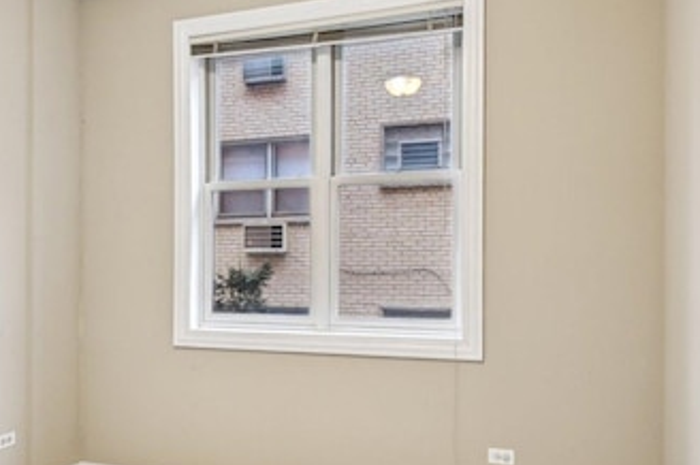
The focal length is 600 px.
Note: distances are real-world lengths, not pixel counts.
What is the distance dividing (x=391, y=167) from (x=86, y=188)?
74.2 inches

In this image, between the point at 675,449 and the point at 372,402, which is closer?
the point at 675,449

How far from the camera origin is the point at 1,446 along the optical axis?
3.01 m

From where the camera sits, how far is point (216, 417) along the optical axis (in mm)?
3293

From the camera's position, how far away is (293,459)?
316 cm

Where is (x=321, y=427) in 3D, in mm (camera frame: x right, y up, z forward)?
(-162, -1058, 3129)

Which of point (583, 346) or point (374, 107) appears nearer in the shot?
point (583, 346)

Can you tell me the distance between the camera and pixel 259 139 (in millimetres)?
3514

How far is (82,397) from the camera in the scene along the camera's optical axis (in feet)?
11.6

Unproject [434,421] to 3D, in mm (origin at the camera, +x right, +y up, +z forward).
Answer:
(418, -959, 2964)

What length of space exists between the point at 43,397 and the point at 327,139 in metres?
2.20

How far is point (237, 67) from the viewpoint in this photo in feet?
11.8

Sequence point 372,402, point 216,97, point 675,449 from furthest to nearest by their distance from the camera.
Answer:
point 216,97 > point 372,402 > point 675,449

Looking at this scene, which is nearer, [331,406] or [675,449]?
[675,449]

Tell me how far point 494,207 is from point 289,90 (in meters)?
1.36

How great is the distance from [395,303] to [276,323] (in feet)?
2.32

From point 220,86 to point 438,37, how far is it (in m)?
1.30

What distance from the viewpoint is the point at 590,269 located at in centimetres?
281

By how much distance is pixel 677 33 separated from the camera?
2589 millimetres

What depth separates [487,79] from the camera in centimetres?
300

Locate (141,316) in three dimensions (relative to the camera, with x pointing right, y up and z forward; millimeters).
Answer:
(-1253, -510, 3469)

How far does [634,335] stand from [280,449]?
6.13 ft

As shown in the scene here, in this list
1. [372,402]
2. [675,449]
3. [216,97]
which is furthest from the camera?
[216,97]
